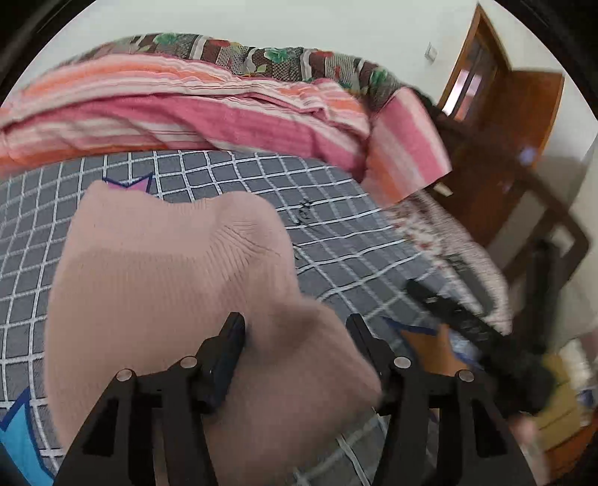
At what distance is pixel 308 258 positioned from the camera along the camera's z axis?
0.833ft

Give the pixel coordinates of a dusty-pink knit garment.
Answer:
(168,280)

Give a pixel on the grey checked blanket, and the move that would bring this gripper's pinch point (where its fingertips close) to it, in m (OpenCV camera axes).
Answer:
(336, 209), offset (0.069, -0.118, 0.245)

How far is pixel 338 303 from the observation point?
21.4cm

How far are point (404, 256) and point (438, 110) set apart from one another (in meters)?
0.51

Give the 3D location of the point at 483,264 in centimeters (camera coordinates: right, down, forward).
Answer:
(42.7, 1.0, 39.7)

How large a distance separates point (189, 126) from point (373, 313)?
0.39 meters

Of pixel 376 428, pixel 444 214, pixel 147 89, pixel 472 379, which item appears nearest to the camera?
pixel 472 379

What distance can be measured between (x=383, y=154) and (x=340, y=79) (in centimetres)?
22.7

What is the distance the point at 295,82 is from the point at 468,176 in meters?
0.53

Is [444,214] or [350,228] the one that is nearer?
[350,228]

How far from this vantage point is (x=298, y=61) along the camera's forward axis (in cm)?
40.6

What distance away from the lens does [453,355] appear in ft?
0.74

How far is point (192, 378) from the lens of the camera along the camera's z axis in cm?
6.9

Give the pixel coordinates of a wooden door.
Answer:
(505, 131)

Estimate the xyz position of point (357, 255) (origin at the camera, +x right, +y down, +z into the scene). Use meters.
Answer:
(0.083, -0.005, 0.300)

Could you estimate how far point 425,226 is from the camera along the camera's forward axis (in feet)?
1.51

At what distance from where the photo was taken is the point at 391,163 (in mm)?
419

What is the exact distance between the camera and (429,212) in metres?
0.50

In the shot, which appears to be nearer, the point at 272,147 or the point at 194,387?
the point at 194,387
